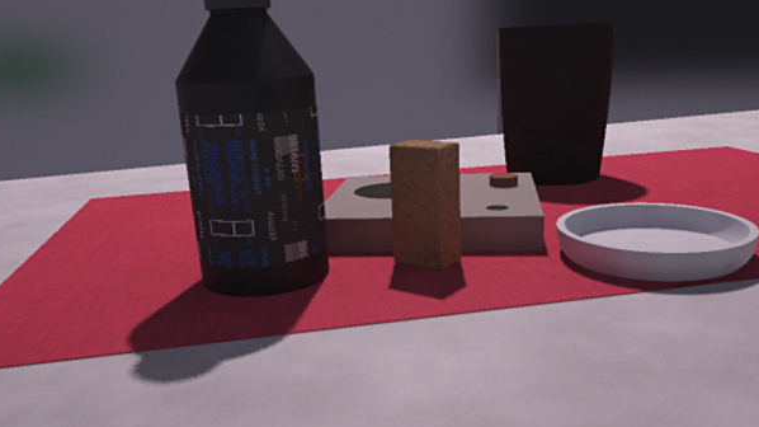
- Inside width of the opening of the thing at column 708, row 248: 0.09m
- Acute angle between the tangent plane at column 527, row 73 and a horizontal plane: 88 degrees
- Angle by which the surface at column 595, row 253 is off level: 84 degrees
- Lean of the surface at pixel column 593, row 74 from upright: 2 degrees
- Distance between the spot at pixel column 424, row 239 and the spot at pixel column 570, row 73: 0.22m
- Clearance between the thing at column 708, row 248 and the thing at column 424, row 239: 0.05m
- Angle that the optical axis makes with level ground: 14 degrees
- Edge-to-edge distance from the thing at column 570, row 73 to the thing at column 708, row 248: 0.13m
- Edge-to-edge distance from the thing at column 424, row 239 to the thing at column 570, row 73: 0.18m
